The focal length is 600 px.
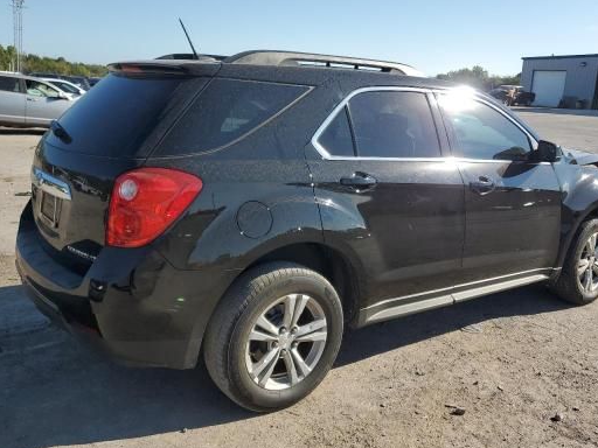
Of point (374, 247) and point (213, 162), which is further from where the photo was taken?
point (374, 247)

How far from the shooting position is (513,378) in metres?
3.64

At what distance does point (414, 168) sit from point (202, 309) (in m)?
1.57

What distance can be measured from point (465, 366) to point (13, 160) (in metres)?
10.6

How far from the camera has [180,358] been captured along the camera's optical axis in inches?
115

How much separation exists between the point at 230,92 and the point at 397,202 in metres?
1.15

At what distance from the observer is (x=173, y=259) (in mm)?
2751

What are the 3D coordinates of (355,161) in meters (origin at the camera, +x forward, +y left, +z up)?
(3.36, -0.32, 0.35)

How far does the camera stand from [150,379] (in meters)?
3.50

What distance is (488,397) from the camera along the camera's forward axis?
3.42 metres

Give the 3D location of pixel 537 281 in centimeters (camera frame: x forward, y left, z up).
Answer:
(452, -183, -44)

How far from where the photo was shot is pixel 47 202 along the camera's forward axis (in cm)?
333

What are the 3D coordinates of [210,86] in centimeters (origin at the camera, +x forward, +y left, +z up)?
(302, 45, 70)

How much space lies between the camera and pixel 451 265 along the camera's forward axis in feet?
12.6

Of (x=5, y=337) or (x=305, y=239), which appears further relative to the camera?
(x=5, y=337)

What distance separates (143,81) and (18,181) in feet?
23.5

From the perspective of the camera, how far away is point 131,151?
284 cm

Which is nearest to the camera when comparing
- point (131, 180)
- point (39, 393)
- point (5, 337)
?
point (131, 180)

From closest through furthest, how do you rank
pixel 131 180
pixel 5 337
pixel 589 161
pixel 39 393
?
1. pixel 131 180
2. pixel 39 393
3. pixel 5 337
4. pixel 589 161

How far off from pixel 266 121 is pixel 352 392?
1611mm

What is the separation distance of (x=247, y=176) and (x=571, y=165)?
3033 millimetres

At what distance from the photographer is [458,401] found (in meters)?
3.36

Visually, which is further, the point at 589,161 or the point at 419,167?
the point at 589,161
